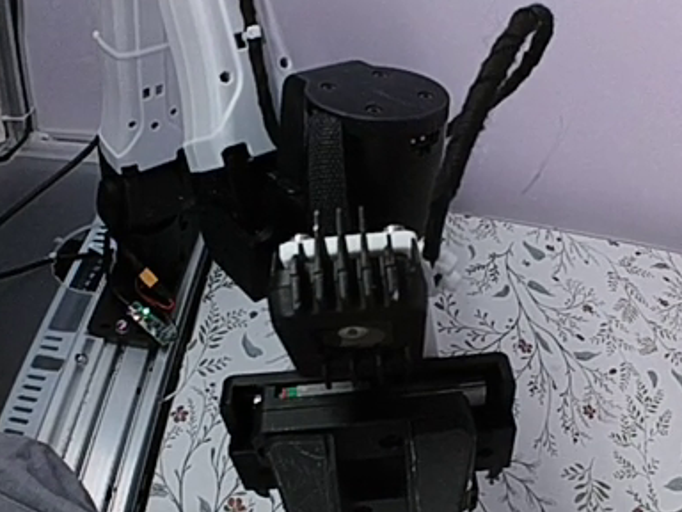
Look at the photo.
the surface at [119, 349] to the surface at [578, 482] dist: 41 centimetres.
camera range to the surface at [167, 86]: 41 centimetres.
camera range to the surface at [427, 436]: 18 centimetres.
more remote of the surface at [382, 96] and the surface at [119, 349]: The surface at [119, 349].
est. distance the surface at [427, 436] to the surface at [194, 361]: 37 centimetres.
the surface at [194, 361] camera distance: 51 centimetres.
